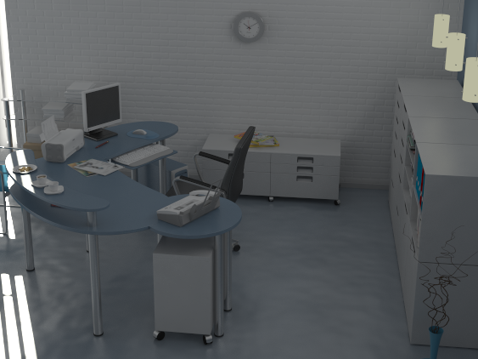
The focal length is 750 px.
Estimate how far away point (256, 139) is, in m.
6.852
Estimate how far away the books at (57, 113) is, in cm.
698.3
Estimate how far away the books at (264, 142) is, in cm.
686.7
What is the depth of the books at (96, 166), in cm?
545.5
